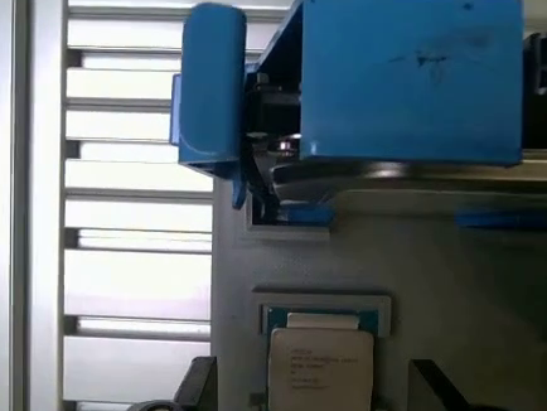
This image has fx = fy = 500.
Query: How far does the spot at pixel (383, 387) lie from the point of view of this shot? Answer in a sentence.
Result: The spot at pixel (383, 387) lies at roughly 0.210 metres from the camera.
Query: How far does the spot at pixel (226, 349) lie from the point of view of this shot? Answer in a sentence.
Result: The spot at pixel (226, 349) lies at roughly 0.213 metres from the camera.
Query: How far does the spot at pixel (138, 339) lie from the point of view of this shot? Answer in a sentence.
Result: The spot at pixel (138, 339) lies at roughly 0.220 metres from the camera.
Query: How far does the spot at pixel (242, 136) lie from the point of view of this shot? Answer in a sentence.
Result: The spot at pixel (242, 136) lies at roughly 0.060 metres from the camera.
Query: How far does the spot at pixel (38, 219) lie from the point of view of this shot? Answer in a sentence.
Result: The spot at pixel (38, 219) lies at roughly 0.223 metres from the camera.
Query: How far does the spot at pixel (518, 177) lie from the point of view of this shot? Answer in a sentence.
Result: The spot at pixel (518, 177) lies at roughly 0.066 metres from the camera.
